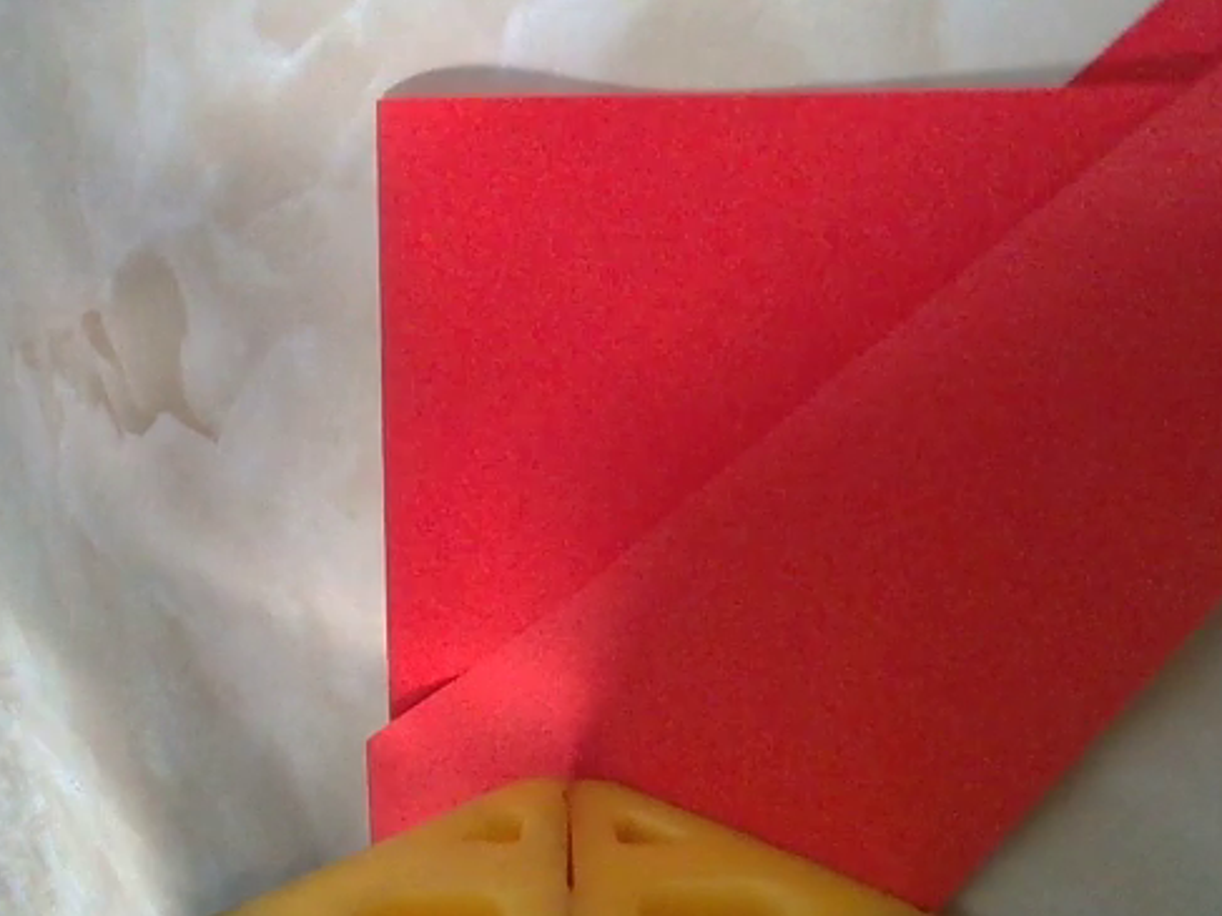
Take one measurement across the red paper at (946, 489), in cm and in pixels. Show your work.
True size ≈ 2.6 cm
Opposite edges: (849, 368), (1118, 705)
Apparent size = √((1118 - 849)² + (705 - 368)²) = 431 px
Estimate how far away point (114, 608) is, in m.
0.18
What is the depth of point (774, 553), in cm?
7.2
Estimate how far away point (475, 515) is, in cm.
9.4
